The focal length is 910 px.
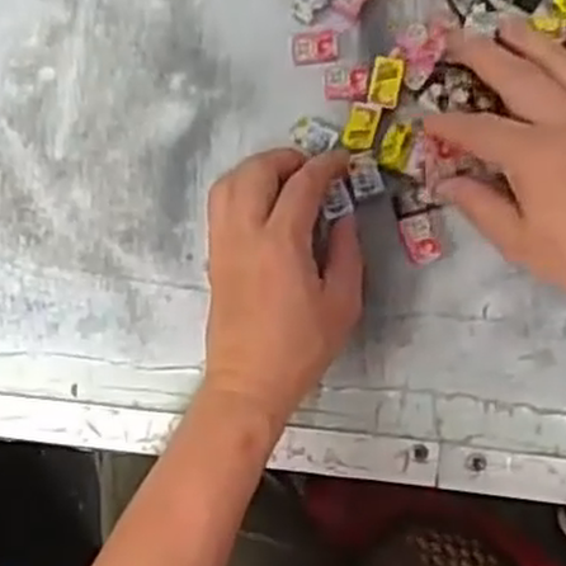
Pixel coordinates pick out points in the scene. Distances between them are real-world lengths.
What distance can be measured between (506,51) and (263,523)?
0.339 meters

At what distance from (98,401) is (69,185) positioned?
132 mm

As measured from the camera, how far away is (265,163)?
1.663ft

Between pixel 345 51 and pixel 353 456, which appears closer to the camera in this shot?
pixel 353 456

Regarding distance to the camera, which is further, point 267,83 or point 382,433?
point 267,83

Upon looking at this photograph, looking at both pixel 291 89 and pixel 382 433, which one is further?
pixel 291 89

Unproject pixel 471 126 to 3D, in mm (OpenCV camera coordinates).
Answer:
(97, -79, 488)

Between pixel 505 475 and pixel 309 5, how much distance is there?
0.966ft

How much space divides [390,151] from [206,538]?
0.241 meters

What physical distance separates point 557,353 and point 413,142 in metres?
0.142

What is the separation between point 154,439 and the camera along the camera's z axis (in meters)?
0.510

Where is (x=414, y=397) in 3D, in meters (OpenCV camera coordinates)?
(0.073, 0.065, 0.506)

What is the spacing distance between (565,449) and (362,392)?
0.113 meters

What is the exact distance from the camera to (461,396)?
504 millimetres

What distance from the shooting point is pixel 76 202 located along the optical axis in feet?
1.805

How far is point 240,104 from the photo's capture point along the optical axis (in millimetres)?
556

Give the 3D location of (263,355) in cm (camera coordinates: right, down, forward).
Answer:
(-1.0, 3.8, 46.1)

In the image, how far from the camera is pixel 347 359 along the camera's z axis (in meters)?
0.513

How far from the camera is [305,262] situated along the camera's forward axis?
0.474 m

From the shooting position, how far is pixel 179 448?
1.506 feet

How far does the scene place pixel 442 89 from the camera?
0.527 meters
